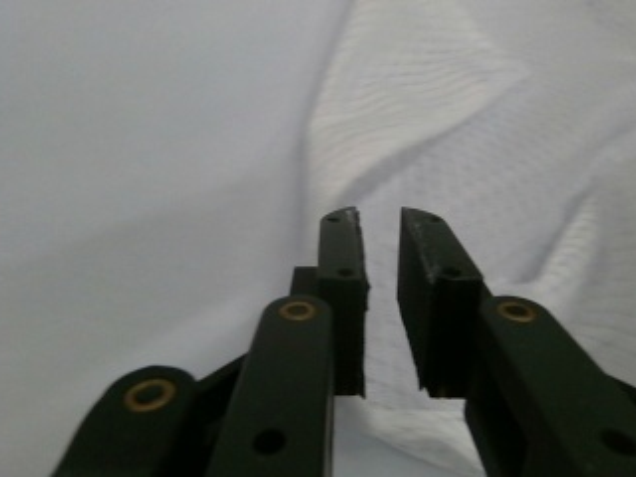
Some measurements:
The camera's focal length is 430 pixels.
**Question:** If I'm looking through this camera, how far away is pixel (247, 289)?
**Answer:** 14.0 centimeters

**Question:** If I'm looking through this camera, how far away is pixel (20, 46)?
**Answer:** 14.2 centimeters

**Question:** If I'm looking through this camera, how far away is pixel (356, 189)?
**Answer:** 16.7 centimeters

